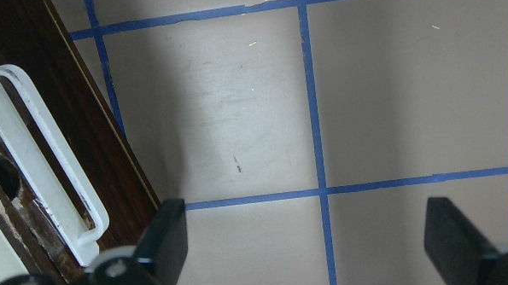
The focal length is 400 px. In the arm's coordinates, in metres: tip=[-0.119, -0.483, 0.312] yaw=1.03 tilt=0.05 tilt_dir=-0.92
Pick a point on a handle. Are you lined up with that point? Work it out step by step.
Handle: at (80, 238)
Spot straight below the gripper: (297, 76)
Error right in the image ~ -0.186 m
Error up in the image ~ -0.108 m
Image right, in the arm's axes = (cos(yaw), sin(yaw)) = (cos(1.03), sin(1.03)) = (0.515, 0.857)
Image up, in the arm's axes = (-sin(yaw), cos(yaw)) = (-0.857, 0.515)
Move = error right * image right + error up * image up = -0.186 * (0.515, 0.857) + (-0.108) * (-0.857, 0.515) = (-0.003, -0.215) m
New position = tip + move = (-0.119, -0.483) + (-0.003, -0.215) = (-0.122, -0.698) m
Distance to move = sqrt((-0.003)**2 + (-0.215)**2) = 0.215 m
Lined up (within 0.02 m)? 0.215 >= 0.02, so no
